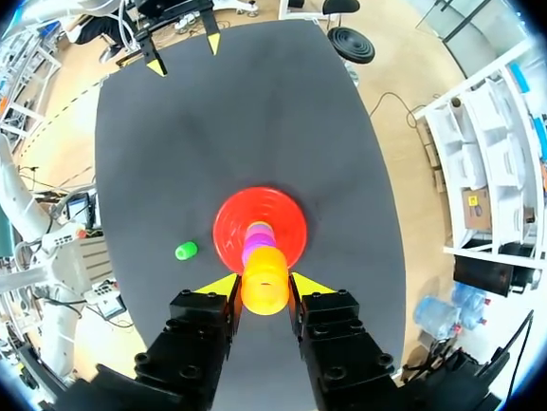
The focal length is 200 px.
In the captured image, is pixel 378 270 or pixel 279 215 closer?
pixel 279 215

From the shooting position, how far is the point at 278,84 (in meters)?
0.385

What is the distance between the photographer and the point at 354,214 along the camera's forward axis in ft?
1.256

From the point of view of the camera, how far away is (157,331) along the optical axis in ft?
1.149

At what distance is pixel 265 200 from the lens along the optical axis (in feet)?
1.161

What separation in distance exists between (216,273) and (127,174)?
30.0 centimetres

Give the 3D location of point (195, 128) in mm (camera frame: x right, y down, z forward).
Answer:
(-162, -160, 375)

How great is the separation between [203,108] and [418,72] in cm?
199.4

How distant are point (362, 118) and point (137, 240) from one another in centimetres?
56.7

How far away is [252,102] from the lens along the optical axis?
1.253 ft

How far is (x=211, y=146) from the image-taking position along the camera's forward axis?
375 mm

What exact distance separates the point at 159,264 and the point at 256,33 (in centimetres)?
61.4

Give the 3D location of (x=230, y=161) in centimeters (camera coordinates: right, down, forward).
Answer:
(-8.2, -8.4, 37.6)

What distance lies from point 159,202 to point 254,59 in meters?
0.392

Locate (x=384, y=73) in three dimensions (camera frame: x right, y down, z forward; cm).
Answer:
(90.0, -106.3, 117.6)

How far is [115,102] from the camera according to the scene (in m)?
0.364

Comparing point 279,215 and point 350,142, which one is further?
point 350,142

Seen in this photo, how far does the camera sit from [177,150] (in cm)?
37.1

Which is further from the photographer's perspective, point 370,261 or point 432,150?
point 432,150

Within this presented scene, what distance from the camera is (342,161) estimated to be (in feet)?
1.264

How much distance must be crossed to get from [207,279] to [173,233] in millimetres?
114
